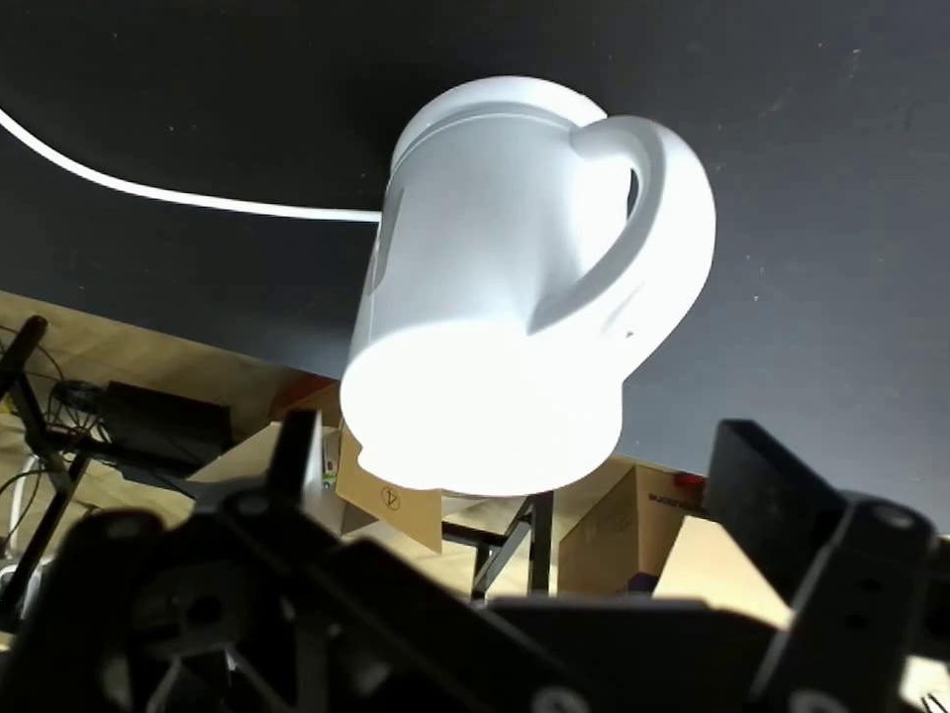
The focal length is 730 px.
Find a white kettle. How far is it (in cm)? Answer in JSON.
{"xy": [533, 285], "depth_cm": 28.0}
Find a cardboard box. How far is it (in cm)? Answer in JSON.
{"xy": [613, 551], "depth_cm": 180.7}
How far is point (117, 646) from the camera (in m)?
0.085
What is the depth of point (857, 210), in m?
0.404
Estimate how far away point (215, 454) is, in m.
2.137
